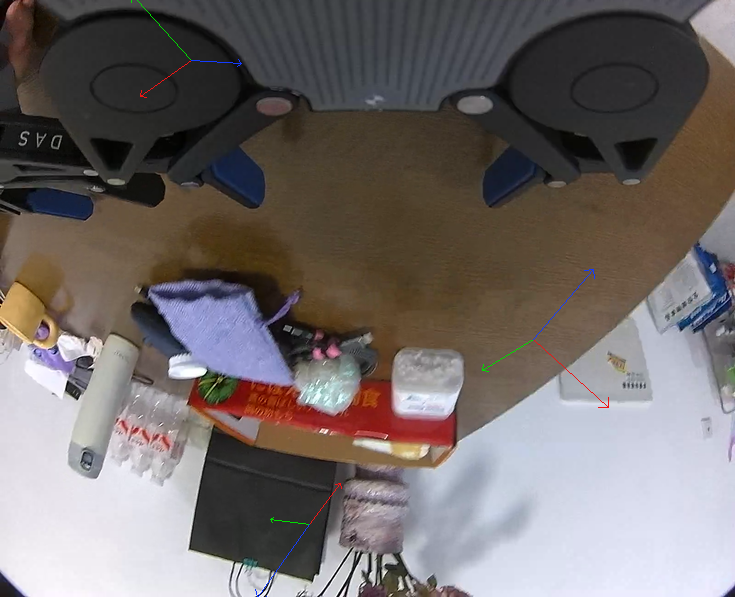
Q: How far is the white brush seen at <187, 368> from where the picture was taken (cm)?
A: 29.8
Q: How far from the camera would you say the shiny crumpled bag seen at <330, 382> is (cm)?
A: 28.8
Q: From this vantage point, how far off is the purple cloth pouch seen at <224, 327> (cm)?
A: 23.4
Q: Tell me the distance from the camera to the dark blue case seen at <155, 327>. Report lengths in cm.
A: 27.2
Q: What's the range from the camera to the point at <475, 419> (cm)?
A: 48.3
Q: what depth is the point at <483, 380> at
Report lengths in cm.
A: 35.4
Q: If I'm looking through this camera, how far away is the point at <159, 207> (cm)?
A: 19.8
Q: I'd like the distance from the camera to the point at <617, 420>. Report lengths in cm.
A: 78.5
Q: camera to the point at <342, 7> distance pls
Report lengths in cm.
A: 3.6
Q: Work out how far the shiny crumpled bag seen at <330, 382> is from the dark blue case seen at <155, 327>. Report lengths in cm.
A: 17.2
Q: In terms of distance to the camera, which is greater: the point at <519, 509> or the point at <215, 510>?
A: point at <519, 509>
